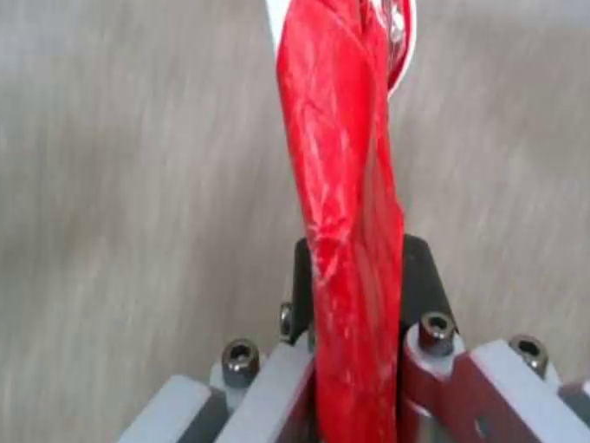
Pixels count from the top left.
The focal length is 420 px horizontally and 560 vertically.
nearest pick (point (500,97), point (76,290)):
Point (76,290)
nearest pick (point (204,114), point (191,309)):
Point (191,309)
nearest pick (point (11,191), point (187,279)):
Point (187,279)
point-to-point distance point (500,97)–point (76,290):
295 millimetres
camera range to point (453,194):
257 millimetres
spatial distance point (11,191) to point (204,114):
125 millimetres
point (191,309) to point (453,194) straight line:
163 millimetres
